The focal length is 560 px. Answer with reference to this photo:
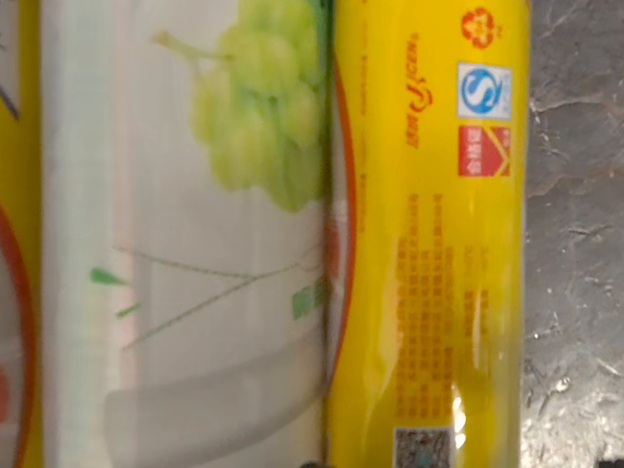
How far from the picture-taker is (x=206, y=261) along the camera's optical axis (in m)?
0.10

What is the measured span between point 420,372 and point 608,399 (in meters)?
0.07

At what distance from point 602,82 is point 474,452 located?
86 mm

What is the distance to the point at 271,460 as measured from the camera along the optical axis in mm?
107

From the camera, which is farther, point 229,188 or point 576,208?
point 576,208

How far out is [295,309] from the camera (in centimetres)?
10.7

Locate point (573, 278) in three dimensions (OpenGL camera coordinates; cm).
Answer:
(6.5, -1.1, -13.0)

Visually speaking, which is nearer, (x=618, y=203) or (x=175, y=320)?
(x=175, y=320)

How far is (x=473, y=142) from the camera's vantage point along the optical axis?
0.10m

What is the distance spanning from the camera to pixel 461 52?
0.306 ft

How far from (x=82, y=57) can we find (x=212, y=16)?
2.1 cm

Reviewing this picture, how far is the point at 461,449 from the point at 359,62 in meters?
0.07

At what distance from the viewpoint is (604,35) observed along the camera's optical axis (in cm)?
12.2

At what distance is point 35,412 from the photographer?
0.12 metres

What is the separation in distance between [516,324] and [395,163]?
0.125ft

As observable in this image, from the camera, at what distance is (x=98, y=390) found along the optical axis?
0.337 feet

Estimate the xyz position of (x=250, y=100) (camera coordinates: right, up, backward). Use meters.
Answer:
(-0.009, 0.021, -0.096)

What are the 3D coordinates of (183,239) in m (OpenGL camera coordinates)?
(-0.019, 0.000, -0.097)

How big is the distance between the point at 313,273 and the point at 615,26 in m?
0.09

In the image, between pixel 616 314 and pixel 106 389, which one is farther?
pixel 616 314

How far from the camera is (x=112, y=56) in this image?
0.312 feet
